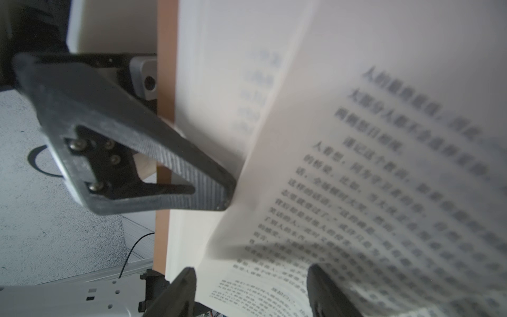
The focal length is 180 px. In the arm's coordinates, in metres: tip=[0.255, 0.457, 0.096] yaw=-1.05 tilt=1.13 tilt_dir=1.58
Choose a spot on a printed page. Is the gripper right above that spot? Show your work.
Printed page: at (372, 188)
Going straight down, the gripper lands at: (264, 262)
Gap right in the picture ≈ 0.046 m
Gap up in the picture ≈ 0.042 m
Picture right, in the arm's axes = (cos(yaw), sin(yaw)) = (cos(-1.05), sin(-1.05)) = (0.498, -0.867)
Picture up, in the arm's axes = (-sin(yaw), cos(yaw)) = (0.867, 0.498)
Move = gap right × picture right + gap up × picture up = 0.046 × (0.498, -0.867) + 0.042 × (0.867, 0.498) = (0.059, -0.019) m
Target = tip + move = (0.255, 0.457) + (0.059, -0.019) = (0.314, 0.438) m
Distance to move = √(0.059² + (-0.019)²) = 0.062 m
Lined up (within 0.02 m)? 0.062 ≥ 0.02, so no
